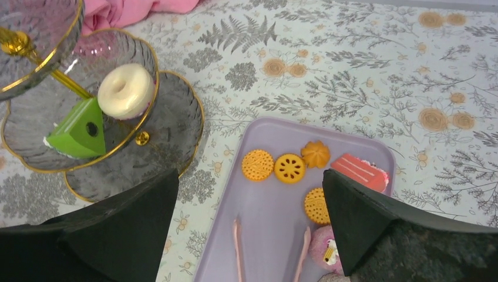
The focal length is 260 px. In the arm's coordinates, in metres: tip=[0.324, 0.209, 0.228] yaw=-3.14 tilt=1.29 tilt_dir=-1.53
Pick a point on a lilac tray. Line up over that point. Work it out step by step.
Lilac tray: pixel (265, 202)
Spot straight below the gripper: (274, 221)
Offset right in the image ≈ -0.012 m
Offset up in the image ≈ 0.025 m
Image right, in the arm's axes = (cos(yaw), sin(yaw)) = (cos(-3.14), sin(-3.14)) = (-1.000, -0.002)
Image up, in the arm's axes = (-sin(yaw), cos(yaw)) = (0.002, -1.000)
Move = offset right × image right + offset up × image up = -0.012 × (-1.000, -0.002) + 0.025 × (0.002, -1.000) = (0.012, -0.025) m
Goal = tip + move = (0.324, 0.209) + (0.012, -0.025) = (0.336, 0.184) m
Distance to move = √(0.012² + (-0.025)²) = 0.028 m
Lined up before moving (within 0.02 m)? 0.028 ≥ 0.02, so no
